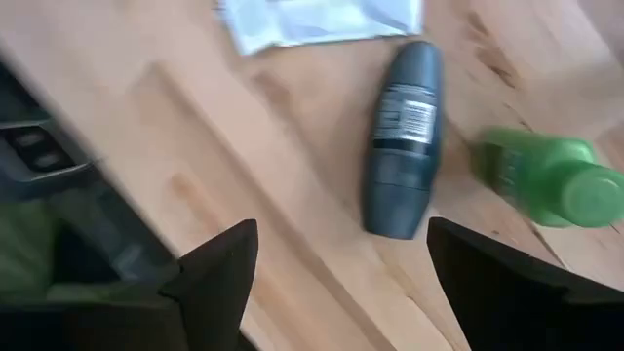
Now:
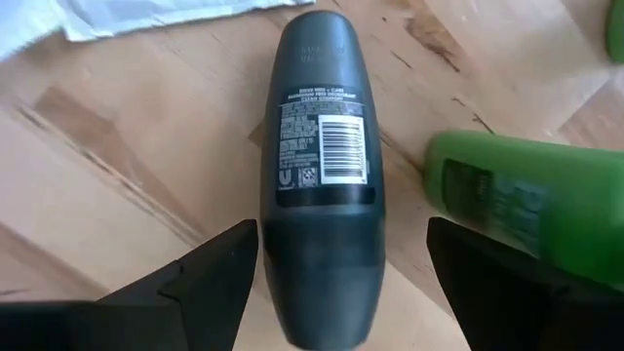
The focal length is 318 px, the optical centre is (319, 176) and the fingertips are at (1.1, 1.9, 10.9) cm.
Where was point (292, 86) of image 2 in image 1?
[393, 82]
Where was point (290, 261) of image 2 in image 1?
[373, 175]
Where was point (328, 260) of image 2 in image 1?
[396, 180]
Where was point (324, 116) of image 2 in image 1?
[409, 101]
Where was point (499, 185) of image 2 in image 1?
[504, 154]
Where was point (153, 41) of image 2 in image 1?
[320, 50]
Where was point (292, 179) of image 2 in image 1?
[386, 133]
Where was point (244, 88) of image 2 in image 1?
[366, 82]
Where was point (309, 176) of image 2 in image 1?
[395, 132]
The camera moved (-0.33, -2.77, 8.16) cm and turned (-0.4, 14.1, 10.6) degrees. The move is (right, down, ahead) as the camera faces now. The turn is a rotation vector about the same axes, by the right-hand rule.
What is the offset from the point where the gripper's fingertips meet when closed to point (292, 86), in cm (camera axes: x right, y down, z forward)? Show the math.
In image 1: (393, 82)
Lens distortion: small
Corrected for the turn = (393, 82) rotated by (0.4, -14.1, -10.6) degrees = (296, 77)
Shift in y = 77 - 86 = -9 px, too small to triangulate
Depth by eye: about 10.5 cm
Right of the camera = (x - centre x) * depth / focal length = (292 - 319) * 10.5 / 318 = -0.9 cm
Down from the camera = (y - centre y) * depth / focal length = (86 - 176) * 10.5 / 318 = -3.0 cm
From the fingertips = (right, down, depth) - fingertips = (-0.9, -3.0, 10.5) - (1.1, 1.9, 10.9) = (-2.0, -4.9, -0.4) cm
Between the fingers? no
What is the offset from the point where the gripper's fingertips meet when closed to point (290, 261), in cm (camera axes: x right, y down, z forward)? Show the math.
In image 1: (373, 175)
Lens distortion: small
Corrected for the turn = (373, 175) rotated by (0.4, -14.1, -10.6) degrees = (293, 170)
Shift in y = 170 - 261 = -91 px
Pixels from centre = 170 - 176 = -6 px
Depth = (focal length * move down - pixels from centre * move ahead) / shift = (318 * (-2.77) - (-6) * 8.16) / (-91) = (-880.86 - (-48.96)) / (-91) = -831.9 / (-91) = 9.1 cm
Right of the camera = (x - centre x) * depth / focal length = (290 - 319) * 9.1 / 318 = -0.8 cm
Down from the camera = (y - centre y) * depth / focal length = (261 - 176) * 9.1 / 318 = 2.4 cm
From the fingertips = (right, down, depth) - fingertips = (-0.8, 2.4, 9.1) - (1.1, 1.9, 10.9) = (-1.9, 0.5, -1.8) cm
Between the fingers? yes
